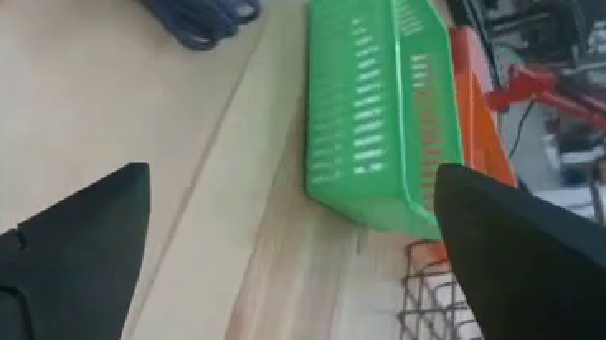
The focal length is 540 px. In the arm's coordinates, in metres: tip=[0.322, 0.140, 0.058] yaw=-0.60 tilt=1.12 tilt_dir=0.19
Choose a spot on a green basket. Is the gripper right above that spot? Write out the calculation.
Green basket: at (383, 114)
Spot straight below the gripper: (51, 207)
Gap right in the image ≈ 0.141 m
Gap up in the image ≈ 0.054 m
Image right, in the arm's axes = (cos(yaw), sin(yaw)) = (cos(-0.60), sin(-0.60)) = (0.825, -0.565)
Image up, in the arm's axes = (-sin(yaw), cos(yaw)) = (0.565, 0.825)
Move = gap right * image right + gap up * image up = 0.141 * (0.825, -0.565) + 0.054 * (0.565, 0.825) = (0.147, -0.035) m
Goal = tip + move = (0.322, 0.140) + (0.147, -0.035) = (0.469, 0.105) m
Distance to move = sqrt(0.147^2 + (-0.035)^2) = 0.151 m
Lined up (within 0.02 m)? 0.151 >= 0.02, so no
